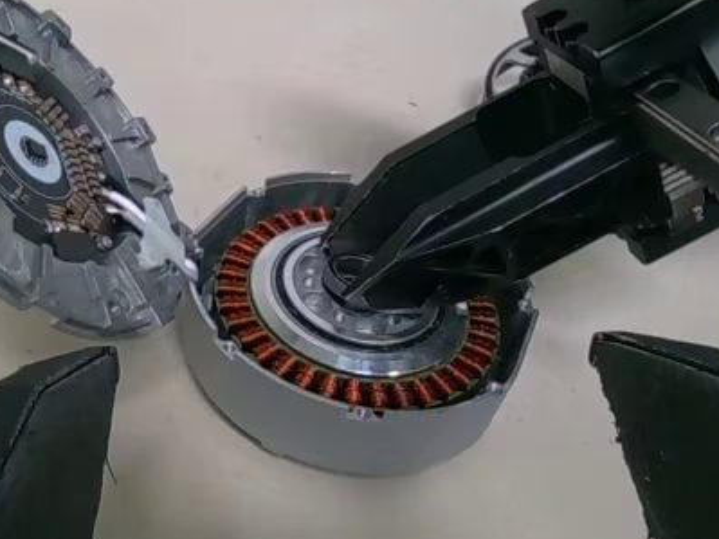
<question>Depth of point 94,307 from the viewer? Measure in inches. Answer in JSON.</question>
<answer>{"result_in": 4.5}</answer>
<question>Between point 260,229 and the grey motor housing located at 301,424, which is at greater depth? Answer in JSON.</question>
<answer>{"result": "point 260,229"}</answer>
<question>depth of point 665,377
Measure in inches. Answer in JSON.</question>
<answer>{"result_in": 3.6}</answer>
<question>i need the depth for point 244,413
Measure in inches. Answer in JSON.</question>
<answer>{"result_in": 5.8}</answer>
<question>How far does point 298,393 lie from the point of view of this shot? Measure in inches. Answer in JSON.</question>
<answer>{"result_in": 5.3}</answer>
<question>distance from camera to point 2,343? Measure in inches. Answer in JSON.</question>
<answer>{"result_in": 6.2}</answer>
